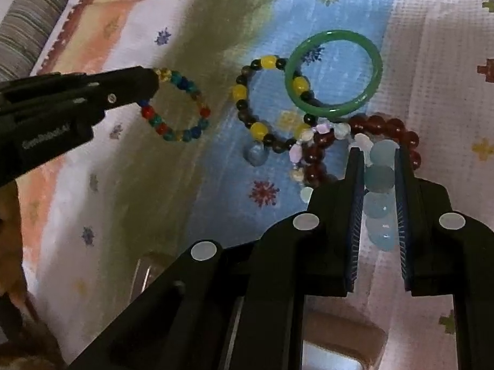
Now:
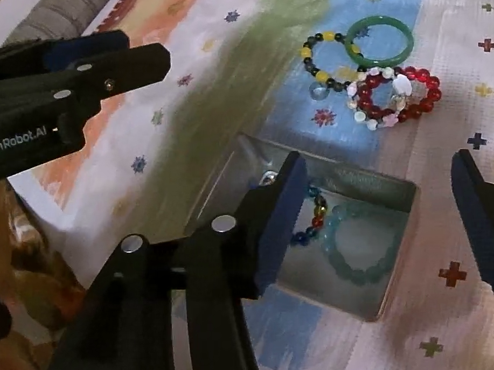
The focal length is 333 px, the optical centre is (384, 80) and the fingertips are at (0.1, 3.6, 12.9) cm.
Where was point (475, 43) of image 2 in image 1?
[473, 67]
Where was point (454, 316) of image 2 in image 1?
out of view
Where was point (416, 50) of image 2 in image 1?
[385, 83]
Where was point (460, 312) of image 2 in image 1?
out of view
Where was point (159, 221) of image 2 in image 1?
[115, 309]
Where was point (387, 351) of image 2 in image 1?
out of view
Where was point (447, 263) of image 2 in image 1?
out of view
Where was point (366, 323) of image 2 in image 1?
out of view
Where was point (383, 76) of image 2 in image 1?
[335, 135]
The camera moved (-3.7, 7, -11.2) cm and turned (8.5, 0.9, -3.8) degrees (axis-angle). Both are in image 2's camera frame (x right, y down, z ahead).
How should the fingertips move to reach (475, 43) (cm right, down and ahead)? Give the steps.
Same point in image 1: (473, 67)
Lens distortion: small
With the camera's turn undone = (473, 67) rotated by (-8.5, -0.9, 3.8) degrees = (467, 122)
Shift in y = 122 − 43 = 79 px
Pixels from centre = 122 − 80 = 42 px
Depth = (focal length × move down − pixels from centre × move ahead) ÷ shift = (333 × 7 − 42 × (-11.2)) ÷ 79 = (2331 − (-470.4)) ÷ 79 = 2801.4 ÷ 79 = 35.5 cm
Right of the camera ≈ 10.0 cm
Down from the camera ≈ -4.0 cm
From the fingertips = (right, down, depth) − fingertips = (10.0, -4.0, 35.5) − (0.1, 3.6, 12.9) = (9.9, -7.6, 22.6) cm
Between the fingers? no
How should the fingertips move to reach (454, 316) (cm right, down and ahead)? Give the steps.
Same point in image 1: out of view, so can't triangulate
Depth by eye ≈ 18.8 cm
Right of the camera ≈ 5.0 cm
Down from the camera ≈ 16.8 cm
From the fingertips = (right, down, depth) − fingertips = (5.0, 16.8, 18.8) − (0.1, 3.6, 12.9) = (4.9, 13.2, 5.9) cm
Between the fingers? no
